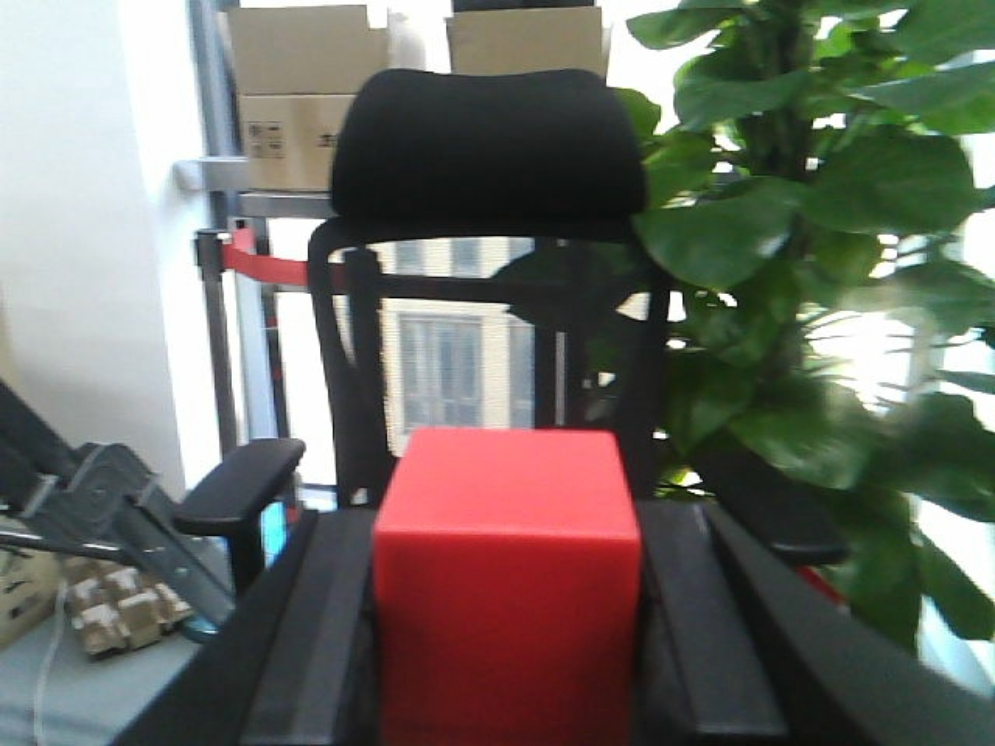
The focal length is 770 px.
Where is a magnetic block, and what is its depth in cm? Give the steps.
Location: (506, 583)
Edges: (373, 586), (639, 586)
Size in the image = 639 - 373 = 266 px
Physical size: about 3.0 cm
Distance = focal length * physical size / size in the image = 770 * 3.0 / 266 = 8.7 cm
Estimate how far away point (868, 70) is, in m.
1.080
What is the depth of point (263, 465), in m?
0.842
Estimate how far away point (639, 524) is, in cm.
9.2
